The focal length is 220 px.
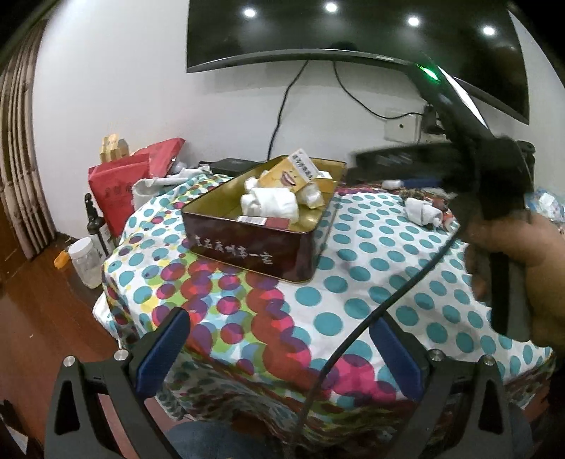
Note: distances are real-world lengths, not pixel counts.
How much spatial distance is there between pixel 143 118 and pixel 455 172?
89.4 cm

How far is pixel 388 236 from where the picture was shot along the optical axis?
0.938 feet

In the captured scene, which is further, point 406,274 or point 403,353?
point 406,274

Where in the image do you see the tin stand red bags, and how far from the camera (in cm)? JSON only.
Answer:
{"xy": [119, 180], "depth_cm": 38.5}

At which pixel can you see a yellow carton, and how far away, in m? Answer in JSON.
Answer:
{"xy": [290, 174], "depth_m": 0.317}

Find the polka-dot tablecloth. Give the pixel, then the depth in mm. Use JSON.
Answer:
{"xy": [353, 282], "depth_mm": 209}

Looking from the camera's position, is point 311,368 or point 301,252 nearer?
point 311,368

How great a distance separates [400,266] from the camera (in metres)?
0.23

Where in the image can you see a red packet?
[263,222]

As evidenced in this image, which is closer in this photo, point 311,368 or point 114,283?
point 311,368

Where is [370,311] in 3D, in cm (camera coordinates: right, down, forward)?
(8.3, 6.1, 17.7)

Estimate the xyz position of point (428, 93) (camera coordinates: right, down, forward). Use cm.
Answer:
(9.6, -9.6, 8.8)

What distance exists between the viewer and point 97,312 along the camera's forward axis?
31.9cm

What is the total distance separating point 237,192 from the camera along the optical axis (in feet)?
1.10

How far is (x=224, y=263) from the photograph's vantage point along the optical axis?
235 mm

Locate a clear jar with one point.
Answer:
(84, 261)

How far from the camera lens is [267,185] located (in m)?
0.32

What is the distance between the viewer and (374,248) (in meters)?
0.26

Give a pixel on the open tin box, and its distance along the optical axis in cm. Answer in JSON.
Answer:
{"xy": [261, 247], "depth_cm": 20.3}

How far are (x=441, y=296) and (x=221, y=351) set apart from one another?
22.5cm

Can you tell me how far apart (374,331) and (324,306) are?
8.9 centimetres

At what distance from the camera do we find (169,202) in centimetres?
40.1
